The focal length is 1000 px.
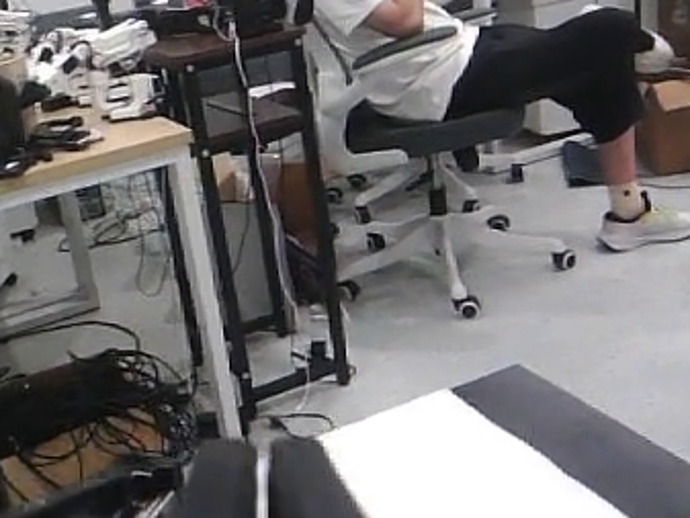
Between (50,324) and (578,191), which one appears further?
(578,191)

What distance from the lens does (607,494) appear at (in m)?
0.687

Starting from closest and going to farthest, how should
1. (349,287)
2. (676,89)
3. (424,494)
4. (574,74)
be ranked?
(424,494)
(574,74)
(349,287)
(676,89)

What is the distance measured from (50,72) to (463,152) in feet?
3.840

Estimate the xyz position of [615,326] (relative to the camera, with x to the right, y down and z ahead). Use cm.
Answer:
(59.4, 14.9, 230.2)

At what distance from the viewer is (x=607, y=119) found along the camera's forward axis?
2.506 m

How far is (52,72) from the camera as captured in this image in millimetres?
1833

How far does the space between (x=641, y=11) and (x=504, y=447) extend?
2.810 m

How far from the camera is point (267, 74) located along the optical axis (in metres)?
2.231

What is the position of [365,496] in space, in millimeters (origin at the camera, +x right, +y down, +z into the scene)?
(14, 166, 716)

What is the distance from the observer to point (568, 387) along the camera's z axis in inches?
82.62

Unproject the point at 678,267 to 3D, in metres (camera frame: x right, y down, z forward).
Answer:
(0.801, 0.019, 2.525)

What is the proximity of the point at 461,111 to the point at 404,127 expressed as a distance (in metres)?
0.137

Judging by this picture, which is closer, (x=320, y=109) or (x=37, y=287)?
(x=320, y=109)

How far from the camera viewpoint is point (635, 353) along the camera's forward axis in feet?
7.151

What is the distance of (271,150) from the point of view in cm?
251.7

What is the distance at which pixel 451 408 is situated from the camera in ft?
2.654

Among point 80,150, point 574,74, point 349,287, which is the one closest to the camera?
point 80,150

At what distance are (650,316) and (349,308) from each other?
71.2 centimetres

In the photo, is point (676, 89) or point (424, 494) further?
point (676, 89)

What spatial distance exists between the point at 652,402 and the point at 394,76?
0.885 m

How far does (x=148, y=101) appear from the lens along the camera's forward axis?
1.878 metres

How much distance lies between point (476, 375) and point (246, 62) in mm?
821
